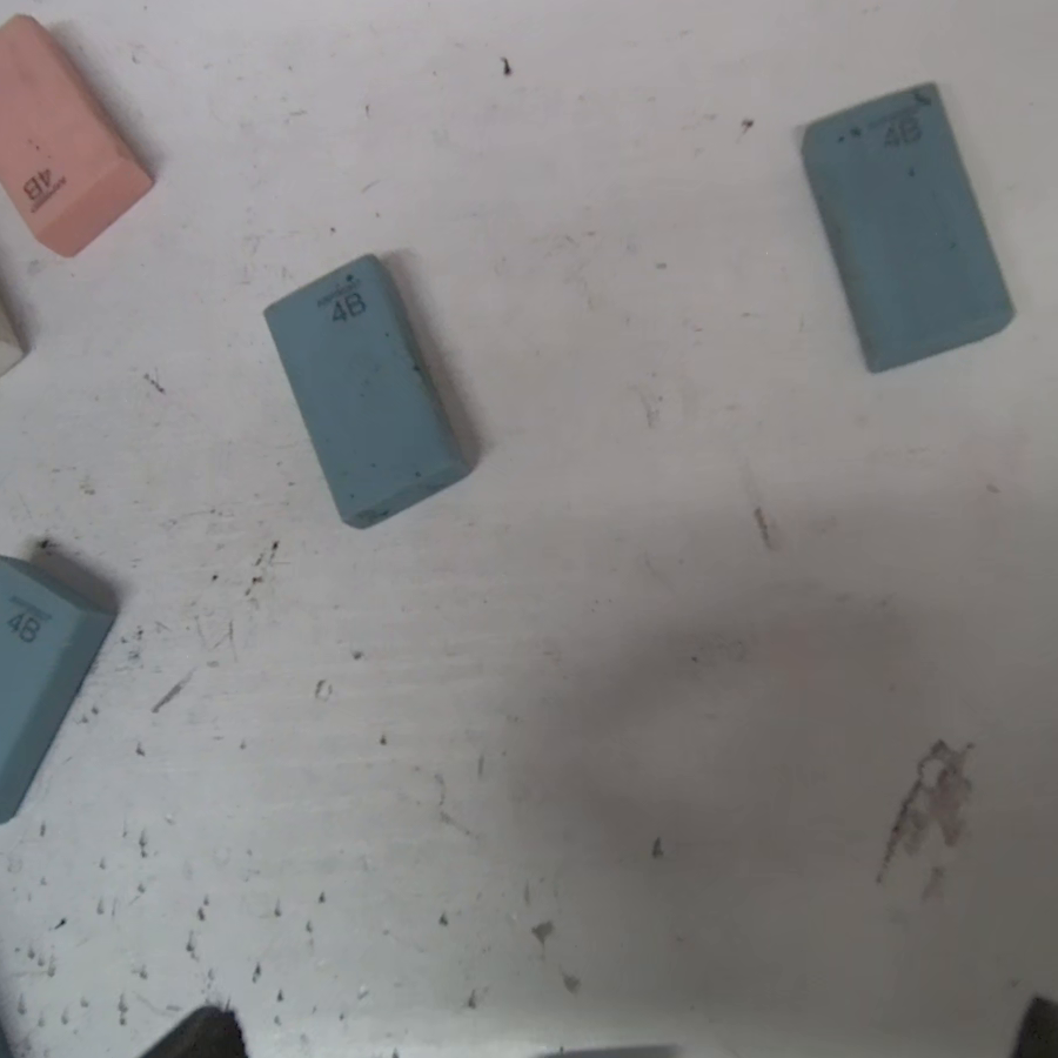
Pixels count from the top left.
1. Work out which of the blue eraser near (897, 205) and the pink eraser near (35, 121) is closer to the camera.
The blue eraser.
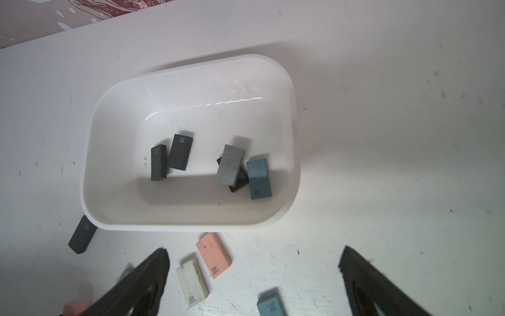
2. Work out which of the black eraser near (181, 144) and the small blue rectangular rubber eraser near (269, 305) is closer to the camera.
The small blue rectangular rubber eraser.
